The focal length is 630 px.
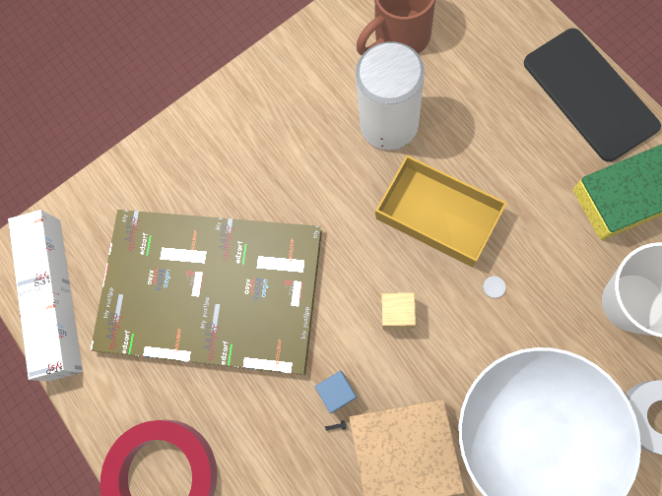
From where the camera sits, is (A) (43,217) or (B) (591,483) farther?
(A) (43,217)

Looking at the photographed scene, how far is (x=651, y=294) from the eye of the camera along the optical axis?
648mm

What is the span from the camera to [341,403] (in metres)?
0.62

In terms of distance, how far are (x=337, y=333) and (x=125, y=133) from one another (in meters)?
1.19

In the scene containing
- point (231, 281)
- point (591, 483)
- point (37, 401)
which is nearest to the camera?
point (591, 483)

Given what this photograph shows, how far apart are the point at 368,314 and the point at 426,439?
0.14 meters

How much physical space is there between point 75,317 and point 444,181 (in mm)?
436

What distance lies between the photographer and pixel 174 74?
5.500 ft

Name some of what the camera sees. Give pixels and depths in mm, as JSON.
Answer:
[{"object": "mug", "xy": [400, 27], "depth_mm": 679}, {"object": "coin", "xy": [494, 286], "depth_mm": 665}, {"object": "book", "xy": [209, 291], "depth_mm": 675}]

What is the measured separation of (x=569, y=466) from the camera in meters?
0.61

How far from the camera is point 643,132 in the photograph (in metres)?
0.69

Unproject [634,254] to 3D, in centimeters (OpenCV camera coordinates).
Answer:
(28.1, 0.6, 58.9)

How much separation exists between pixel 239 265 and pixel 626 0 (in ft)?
4.66

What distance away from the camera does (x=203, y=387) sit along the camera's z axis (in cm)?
66.7

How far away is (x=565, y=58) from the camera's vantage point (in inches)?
28.05

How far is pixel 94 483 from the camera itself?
144.0cm

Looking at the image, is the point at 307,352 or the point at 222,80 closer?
the point at 307,352

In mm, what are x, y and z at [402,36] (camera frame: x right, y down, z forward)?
(79, -233, 697)
